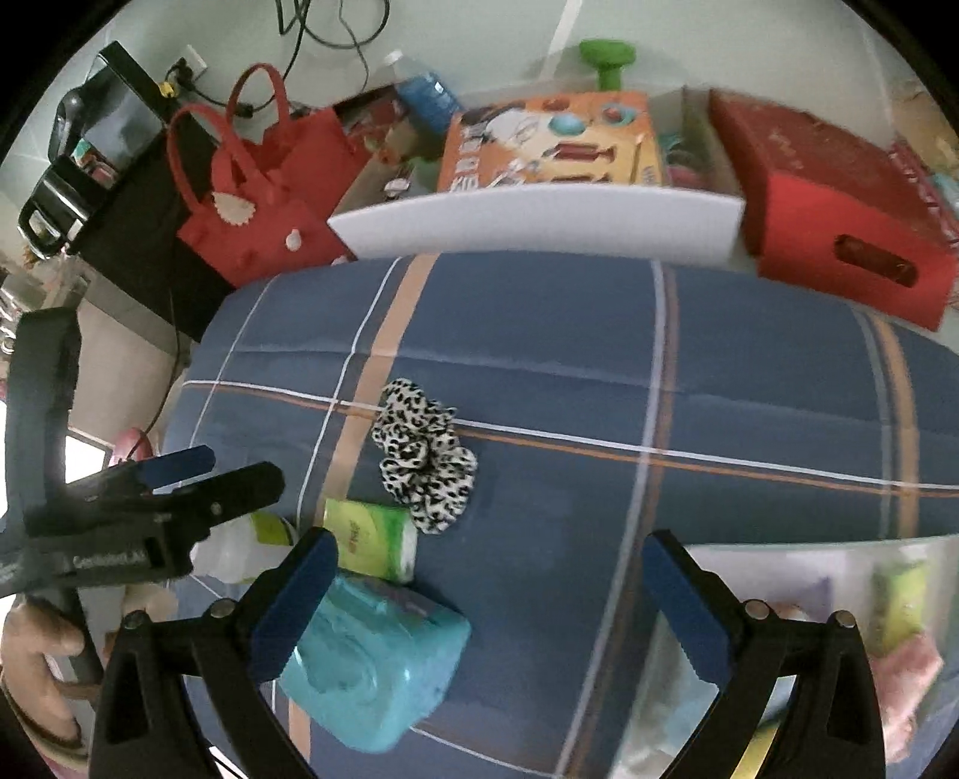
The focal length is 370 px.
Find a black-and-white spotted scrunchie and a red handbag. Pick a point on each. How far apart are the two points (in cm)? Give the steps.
Black-and-white spotted scrunchie: pixel (427, 471), depth ≈ 22.0 cm
Red handbag: pixel (251, 228), depth ≈ 36.8 cm
Difference in the image plane ≈ 39.9 cm
Depth difference = 36.8 − 22.0 = 14.8 cm
Distance = √(difference in the image plane² + depth difference²) = √(39.9² + 14.8²) = 42.6 cm
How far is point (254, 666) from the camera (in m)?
0.055
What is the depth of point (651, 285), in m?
0.241
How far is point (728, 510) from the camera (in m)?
0.177
